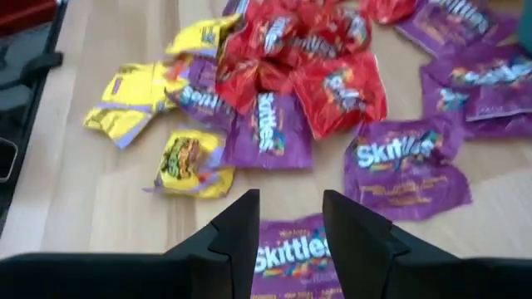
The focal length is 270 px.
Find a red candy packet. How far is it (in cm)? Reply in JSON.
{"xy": [338, 88], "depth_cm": 21.2}
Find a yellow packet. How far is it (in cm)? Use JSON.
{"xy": [120, 123], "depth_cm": 25.5}
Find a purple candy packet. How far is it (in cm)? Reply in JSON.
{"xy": [268, 144], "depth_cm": 20.8}
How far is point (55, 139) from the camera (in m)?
0.284
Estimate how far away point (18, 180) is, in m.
0.267
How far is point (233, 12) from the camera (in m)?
0.299
